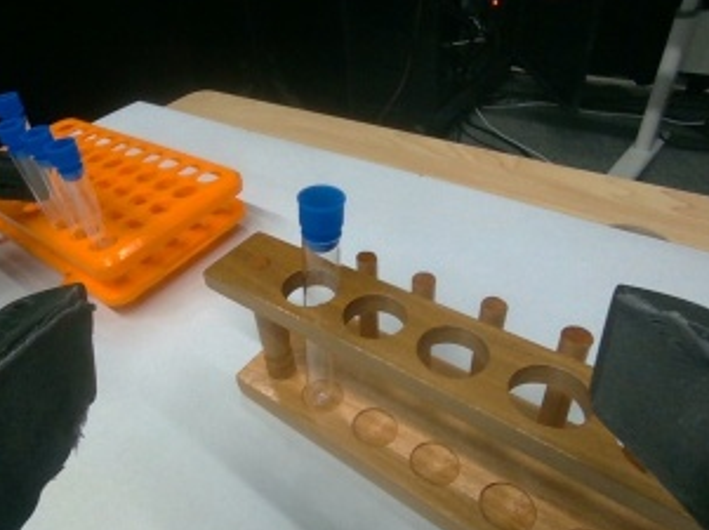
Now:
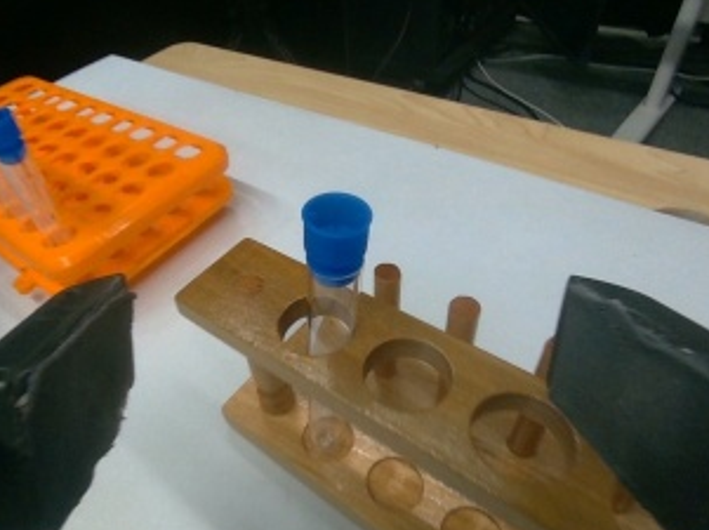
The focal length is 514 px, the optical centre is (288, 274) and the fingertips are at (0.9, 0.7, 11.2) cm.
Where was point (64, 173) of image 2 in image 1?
[102, 195]
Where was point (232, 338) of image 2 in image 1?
[247, 299]
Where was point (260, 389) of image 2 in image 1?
[267, 357]
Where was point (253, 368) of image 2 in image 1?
[263, 337]
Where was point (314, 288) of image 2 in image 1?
[307, 263]
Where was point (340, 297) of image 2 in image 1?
[327, 269]
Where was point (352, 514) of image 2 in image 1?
[341, 452]
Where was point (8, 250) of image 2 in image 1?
[54, 259]
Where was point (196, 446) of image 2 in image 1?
[214, 408]
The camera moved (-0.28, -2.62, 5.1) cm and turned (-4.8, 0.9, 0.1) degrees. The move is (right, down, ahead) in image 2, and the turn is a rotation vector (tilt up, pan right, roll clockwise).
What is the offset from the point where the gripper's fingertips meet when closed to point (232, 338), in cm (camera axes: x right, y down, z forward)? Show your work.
In image 1: (247, 299)
Lens distortion: small
Corrected for the turn = (247, 299) rotated by (4.8, -0.9, -0.1) degrees = (239, 256)
Parallax in y = 256 - 338 = -82 px
Pixels from centre = 256 - 274 = -18 px
Depth = (focal length * move down - pixels from centre * move ahead) / parallax = (514 * (-2.62) - (-18) * 5.1) / (-82) = (-1346.68 - (-91.8)) / (-82) = -1254.88 / (-82) = 15.3 cm
Right of the camera = (x - centre x) * depth / focal length = (232 - 288) * 15.3 / 514 = -1.7 cm
Down from the camera = (y - centre y) * depth / focal length = (338 - 274) * 15.3 / 514 = 1.9 cm
From the fingertips = (right, down, depth) - fingertips = (-1.7, 1.9, 15.3) - (0.9, 0.7, 11.2) = (-2.6, 1.2, 4.1) cm
Between the fingers? no
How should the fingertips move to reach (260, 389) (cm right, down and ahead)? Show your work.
In image 1: (267, 357)
Lens distortion: small
Corrected for the turn = (267, 357) rotated by (4.8, -0.9, -0.1) degrees = (259, 313)
Parallax in y = 313 - 389 = -76 px
Pixels from centre = 313 - 274 = 39 px
Depth = (focal length * move down - pixels from centre * move ahead) / parallax = (514 * (-2.62) - 39 * 5.1) / (-76) = (-1346.68 - 198.9) / (-76) = -1545.58 / (-76) = 20.3 cm
Right of the camera = (x - centre x) * depth / focal length = (260 - 288) * 20.3 / 514 = -1.1 cm
Down from the camera = (y - centre y) * depth / focal length = (389 - 274) * 20.3 / 514 = 4.5 cm
From the fingertips = (right, down, depth) - fingertips = (-1.1, 4.5, 20.3) - (0.9, 0.7, 11.2) = (-2.0, 3.8, 9.1) cm
Between the fingers? no
